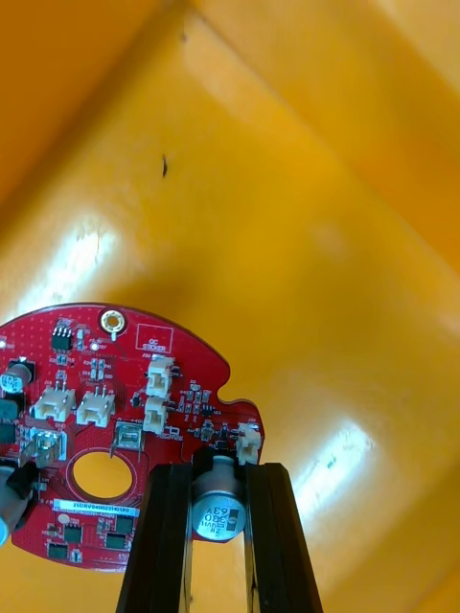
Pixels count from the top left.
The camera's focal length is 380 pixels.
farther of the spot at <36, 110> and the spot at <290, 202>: The spot at <290, 202>.
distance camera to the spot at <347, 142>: 13.9 cm.
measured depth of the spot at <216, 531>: 9.6 cm.
